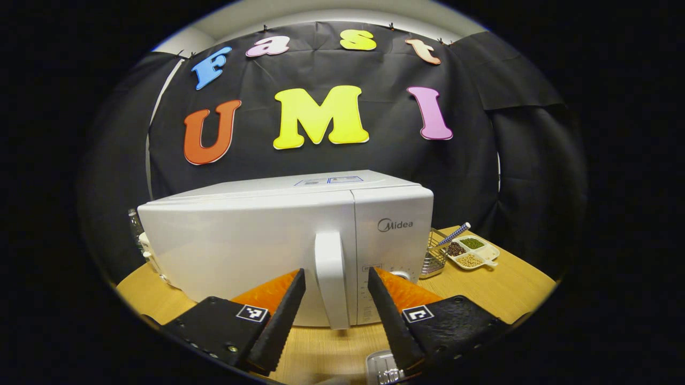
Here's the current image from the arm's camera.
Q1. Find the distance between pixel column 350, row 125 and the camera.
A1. 58.2 centimetres

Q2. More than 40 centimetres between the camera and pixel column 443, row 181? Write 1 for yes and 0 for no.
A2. 1

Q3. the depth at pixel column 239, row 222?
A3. 13.8 centimetres

